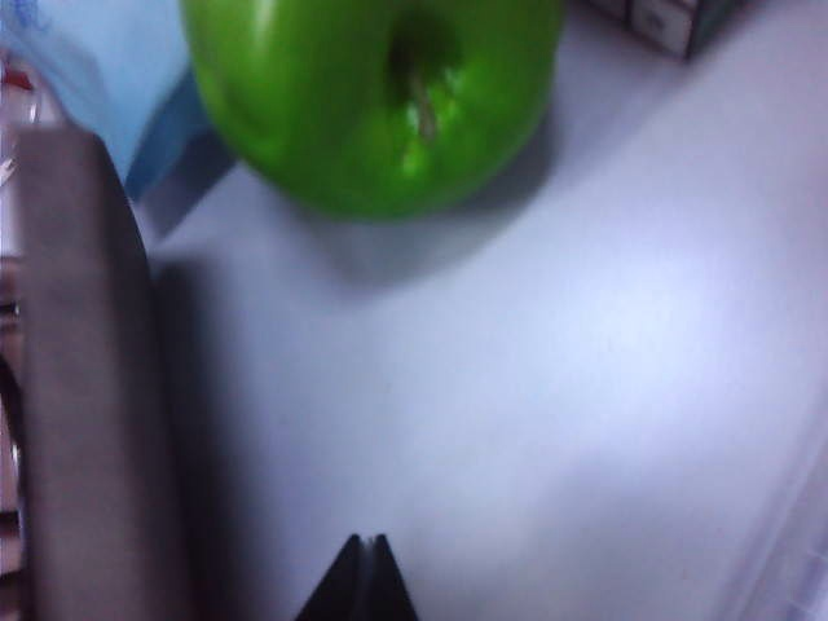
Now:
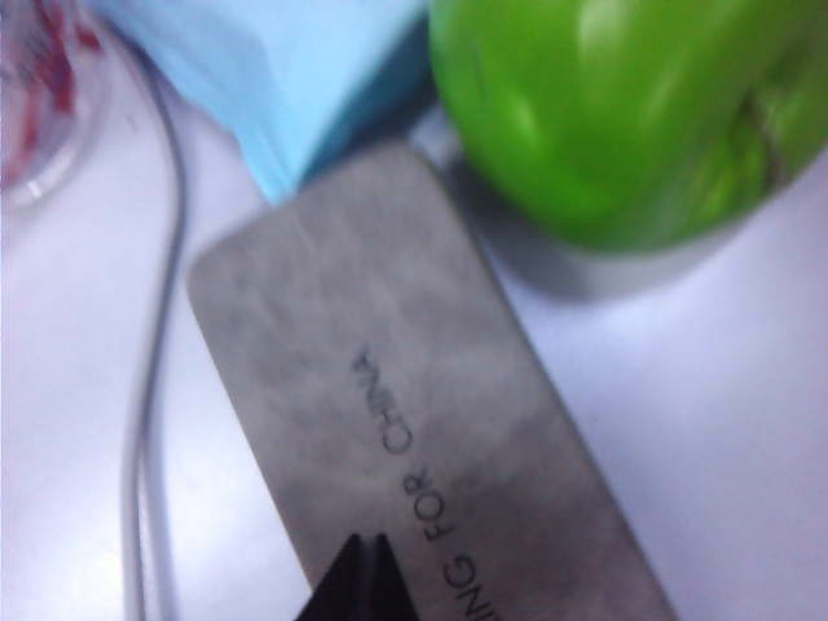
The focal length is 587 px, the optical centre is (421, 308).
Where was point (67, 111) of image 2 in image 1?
out of view
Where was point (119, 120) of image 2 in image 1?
hidden
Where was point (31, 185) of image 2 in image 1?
out of view
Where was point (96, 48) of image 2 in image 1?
[25, 86]
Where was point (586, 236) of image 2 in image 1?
[294, 185]
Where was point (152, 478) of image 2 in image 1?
hidden
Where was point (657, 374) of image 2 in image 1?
[444, 342]
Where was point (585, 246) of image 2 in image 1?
[314, 201]
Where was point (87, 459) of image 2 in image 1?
out of view
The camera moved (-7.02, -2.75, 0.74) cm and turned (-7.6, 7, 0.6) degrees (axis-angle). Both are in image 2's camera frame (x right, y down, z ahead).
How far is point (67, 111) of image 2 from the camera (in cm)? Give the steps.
Same point in image 1: out of view, so can't triangulate
Depth by eye ≈ 16.4 cm
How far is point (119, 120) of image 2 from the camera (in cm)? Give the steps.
Same point in image 1: hidden, so can't triangulate
Depth by eye ≈ 17.6 cm
